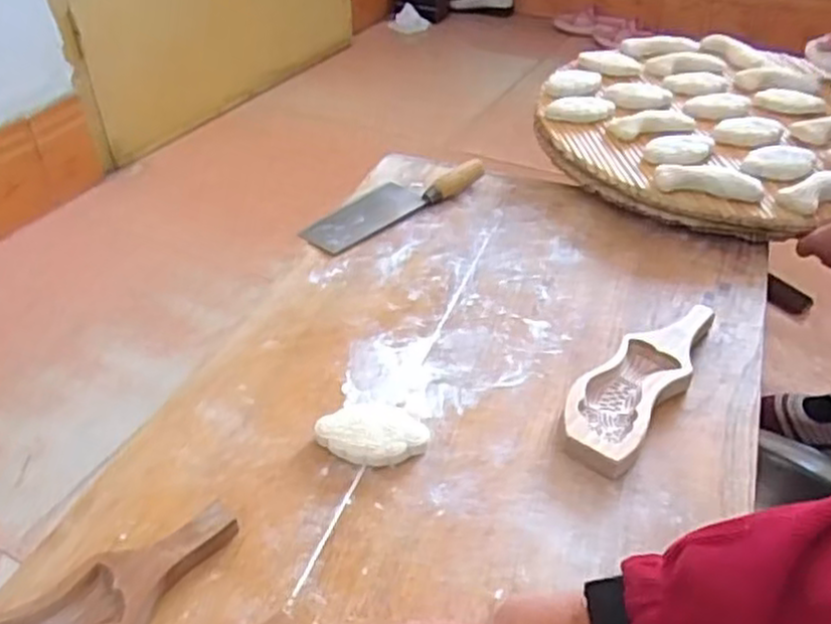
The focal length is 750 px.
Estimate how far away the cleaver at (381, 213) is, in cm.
97.8
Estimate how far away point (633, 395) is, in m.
0.698
